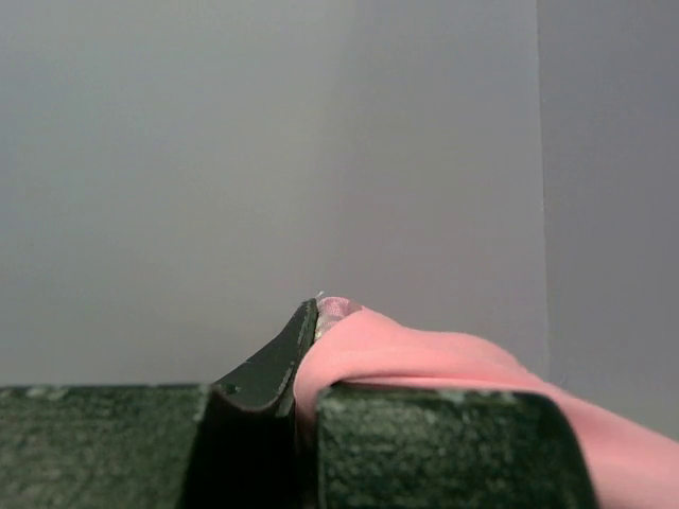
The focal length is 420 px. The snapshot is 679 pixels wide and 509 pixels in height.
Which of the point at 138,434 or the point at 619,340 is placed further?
the point at 619,340

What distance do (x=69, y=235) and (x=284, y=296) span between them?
0.27 metres

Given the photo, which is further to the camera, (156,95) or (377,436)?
(156,95)

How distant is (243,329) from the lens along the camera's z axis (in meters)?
0.54

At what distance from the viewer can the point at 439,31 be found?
0.54 m

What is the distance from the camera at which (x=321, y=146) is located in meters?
0.53

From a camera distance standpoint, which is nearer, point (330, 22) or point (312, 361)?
point (312, 361)

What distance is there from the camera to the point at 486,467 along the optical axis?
29 millimetres

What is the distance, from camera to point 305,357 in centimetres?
9.2

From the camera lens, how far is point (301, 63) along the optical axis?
513 millimetres

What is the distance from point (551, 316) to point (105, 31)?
73.4 cm

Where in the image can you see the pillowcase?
(425, 361)

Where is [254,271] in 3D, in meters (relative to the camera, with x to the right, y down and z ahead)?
(-0.106, 0.016, 0.533)

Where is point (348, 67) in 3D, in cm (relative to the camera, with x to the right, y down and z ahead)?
(1.4, -24.2, 52.4)

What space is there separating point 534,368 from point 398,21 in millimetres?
574

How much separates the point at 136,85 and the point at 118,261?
8.20 inches

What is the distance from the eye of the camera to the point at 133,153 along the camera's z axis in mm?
490

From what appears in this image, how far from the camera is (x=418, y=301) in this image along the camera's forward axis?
58.7 centimetres
